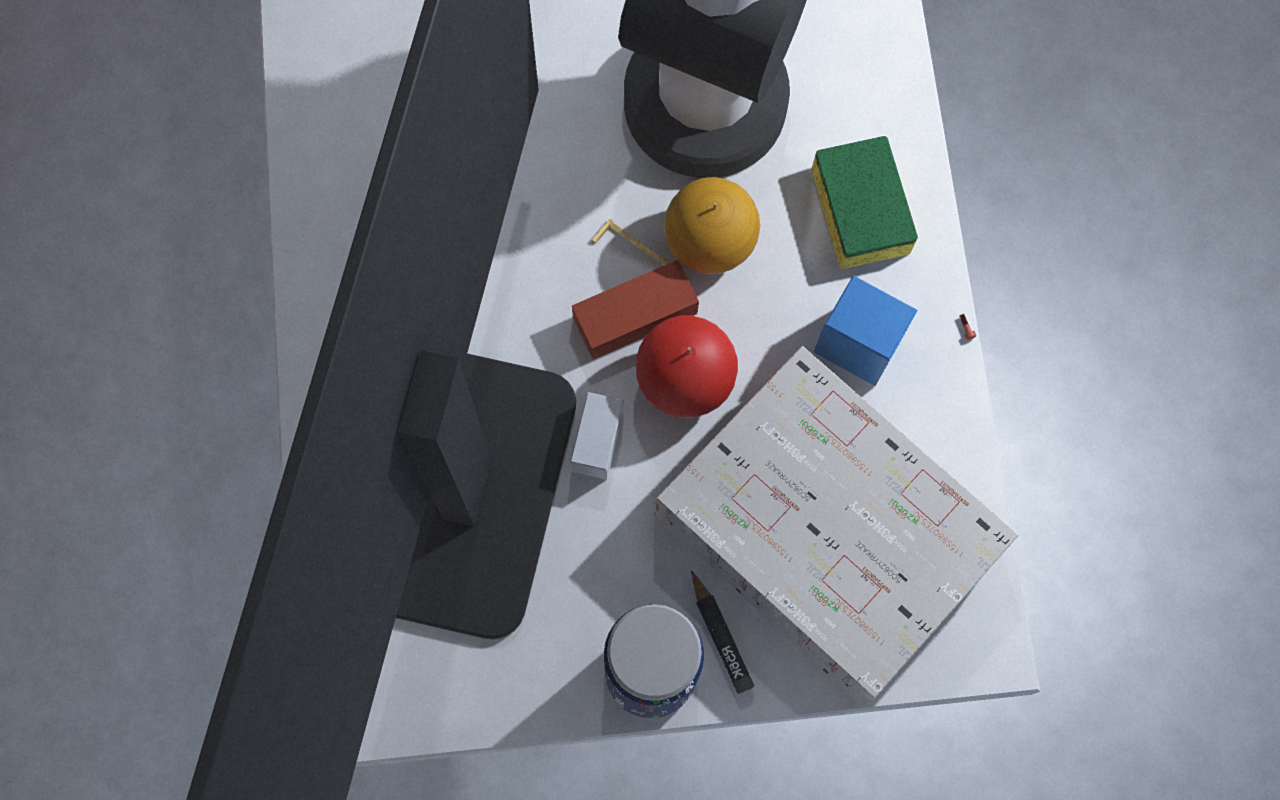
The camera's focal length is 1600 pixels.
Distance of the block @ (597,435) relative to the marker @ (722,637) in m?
0.18 meters
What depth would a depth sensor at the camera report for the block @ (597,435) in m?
1.25 meters
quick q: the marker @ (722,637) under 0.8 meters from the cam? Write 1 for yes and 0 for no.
0
